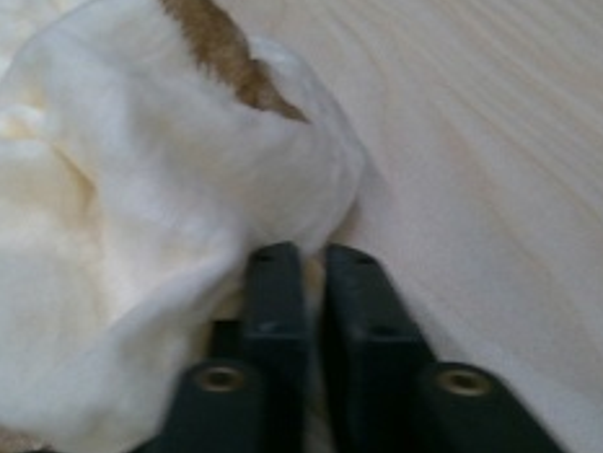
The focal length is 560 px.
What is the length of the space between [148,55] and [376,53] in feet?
0.263

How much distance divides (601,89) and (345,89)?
0.061m

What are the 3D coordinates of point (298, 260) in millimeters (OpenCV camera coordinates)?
(-1, 6, 92)

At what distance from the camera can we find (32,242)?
0.076m

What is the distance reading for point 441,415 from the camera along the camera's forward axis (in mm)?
63

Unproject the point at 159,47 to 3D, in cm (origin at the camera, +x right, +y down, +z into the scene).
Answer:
(-2.1, -2.7, 8.4)

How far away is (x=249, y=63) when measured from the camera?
89 mm

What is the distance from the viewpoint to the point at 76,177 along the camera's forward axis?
3.13 inches

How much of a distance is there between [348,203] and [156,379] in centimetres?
6.1

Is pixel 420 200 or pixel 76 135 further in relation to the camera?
pixel 420 200

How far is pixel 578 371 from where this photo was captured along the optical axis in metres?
0.112

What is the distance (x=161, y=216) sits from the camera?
0.076 m

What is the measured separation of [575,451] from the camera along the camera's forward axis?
0.345 ft

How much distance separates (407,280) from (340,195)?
25 millimetres

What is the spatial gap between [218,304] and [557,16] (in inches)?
4.89

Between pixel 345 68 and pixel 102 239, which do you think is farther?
pixel 345 68

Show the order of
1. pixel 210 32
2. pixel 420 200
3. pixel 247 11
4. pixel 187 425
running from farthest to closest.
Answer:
1. pixel 247 11
2. pixel 420 200
3. pixel 210 32
4. pixel 187 425

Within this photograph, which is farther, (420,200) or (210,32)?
(420,200)

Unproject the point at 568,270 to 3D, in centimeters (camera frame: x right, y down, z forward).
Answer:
(5.5, 0.9, 12.1)

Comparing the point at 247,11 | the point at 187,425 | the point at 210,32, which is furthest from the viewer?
the point at 247,11

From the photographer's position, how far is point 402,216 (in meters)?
0.127

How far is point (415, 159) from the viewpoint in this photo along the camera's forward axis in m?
0.134

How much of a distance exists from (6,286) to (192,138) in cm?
3.3
